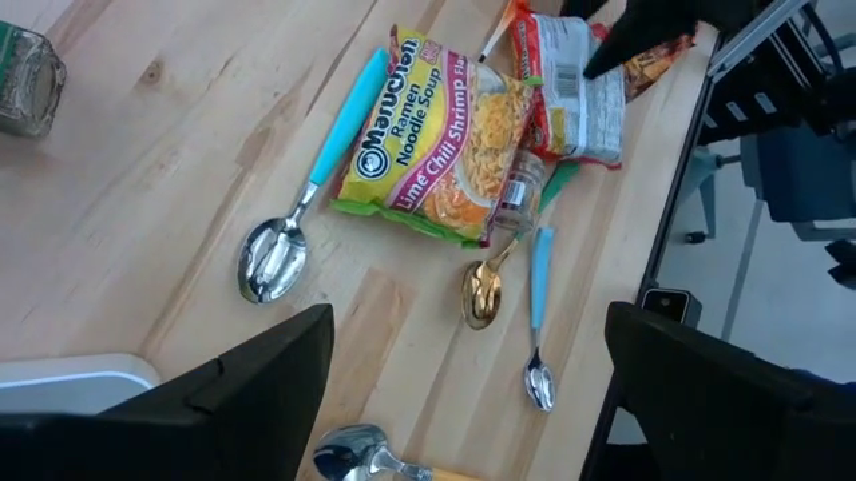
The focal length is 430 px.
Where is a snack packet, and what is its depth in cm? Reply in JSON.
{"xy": [425, 173], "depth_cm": 28.5}
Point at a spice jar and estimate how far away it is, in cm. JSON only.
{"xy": [31, 66], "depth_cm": 19.5}
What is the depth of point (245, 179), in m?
0.271
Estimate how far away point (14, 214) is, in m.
0.218
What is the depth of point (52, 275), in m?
0.224
